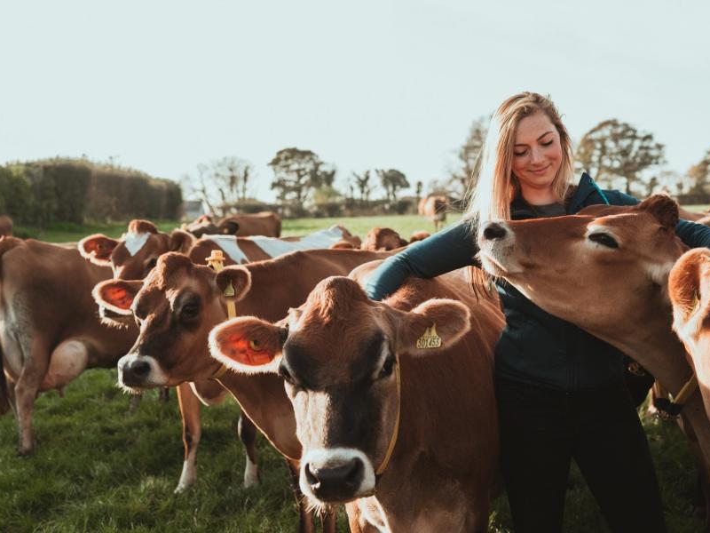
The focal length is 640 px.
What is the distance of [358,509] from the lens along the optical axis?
2998 mm

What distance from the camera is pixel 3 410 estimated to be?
640 cm

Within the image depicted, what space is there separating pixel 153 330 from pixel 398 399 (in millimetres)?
2059

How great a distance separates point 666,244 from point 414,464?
4.70 ft

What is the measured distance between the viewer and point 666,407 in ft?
9.21

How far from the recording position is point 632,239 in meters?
2.64

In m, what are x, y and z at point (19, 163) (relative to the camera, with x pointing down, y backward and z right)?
(-4.68, -29.73, -15.28)

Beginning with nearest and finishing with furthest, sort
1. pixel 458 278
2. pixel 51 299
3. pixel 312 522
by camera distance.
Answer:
1. pixel 312 522
2. pixel 458 278
3. pixel 51 299

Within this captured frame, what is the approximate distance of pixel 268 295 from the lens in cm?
482

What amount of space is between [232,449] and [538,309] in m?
3.81

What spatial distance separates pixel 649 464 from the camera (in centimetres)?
277

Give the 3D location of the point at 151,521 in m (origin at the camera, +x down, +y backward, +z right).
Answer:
(1.81, -4.59, -1.45)

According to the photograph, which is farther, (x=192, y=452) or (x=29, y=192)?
(x=29, y=192)

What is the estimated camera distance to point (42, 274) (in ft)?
22.2

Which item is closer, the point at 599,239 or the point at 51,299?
the point at 599,239

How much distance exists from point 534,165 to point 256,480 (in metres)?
3.38

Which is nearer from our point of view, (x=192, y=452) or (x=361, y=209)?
(x=192, y=452)

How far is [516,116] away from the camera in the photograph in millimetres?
3077

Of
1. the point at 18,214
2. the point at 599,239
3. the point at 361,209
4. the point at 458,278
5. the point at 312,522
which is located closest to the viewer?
the point at 599,239

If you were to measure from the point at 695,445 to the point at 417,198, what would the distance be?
56653mm

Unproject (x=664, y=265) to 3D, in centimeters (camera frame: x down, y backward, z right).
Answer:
(-1, -263, 130)

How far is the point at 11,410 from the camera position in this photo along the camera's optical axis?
723cm

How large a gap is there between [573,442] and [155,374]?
243 cm
